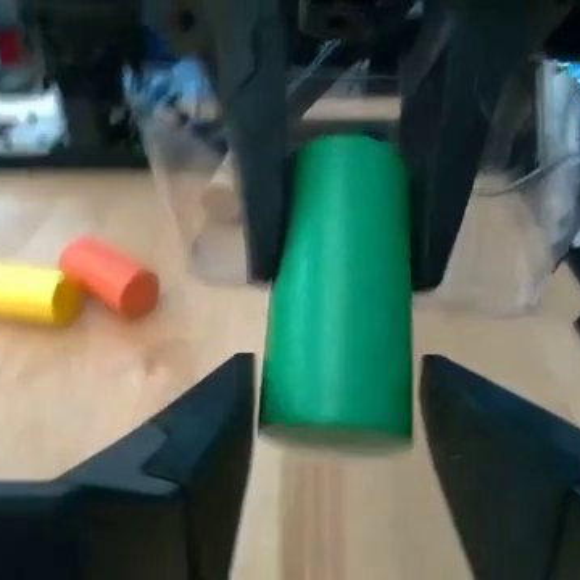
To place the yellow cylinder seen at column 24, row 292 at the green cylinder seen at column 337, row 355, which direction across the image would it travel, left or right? right
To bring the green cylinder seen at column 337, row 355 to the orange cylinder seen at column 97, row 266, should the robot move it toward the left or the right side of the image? left
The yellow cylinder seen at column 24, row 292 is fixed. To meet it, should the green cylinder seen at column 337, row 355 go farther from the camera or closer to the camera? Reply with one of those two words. farther
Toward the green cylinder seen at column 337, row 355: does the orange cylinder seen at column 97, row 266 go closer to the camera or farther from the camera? closer
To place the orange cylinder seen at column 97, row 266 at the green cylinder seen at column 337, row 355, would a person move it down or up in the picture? down
